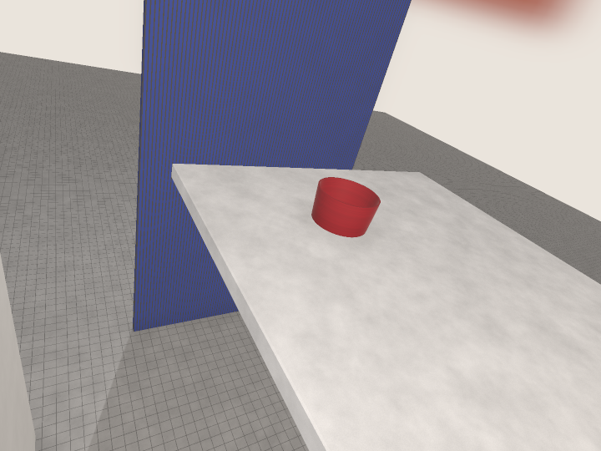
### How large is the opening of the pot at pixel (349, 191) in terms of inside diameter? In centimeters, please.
10.6 centimeters

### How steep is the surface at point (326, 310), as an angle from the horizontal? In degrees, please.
0 deg

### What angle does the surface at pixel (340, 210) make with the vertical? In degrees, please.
4 deg

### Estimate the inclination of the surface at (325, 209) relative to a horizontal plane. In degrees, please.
86 deg

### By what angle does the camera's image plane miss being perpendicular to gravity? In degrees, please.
61 deg

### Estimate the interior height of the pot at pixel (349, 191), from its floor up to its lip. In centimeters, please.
5.6 centimeters

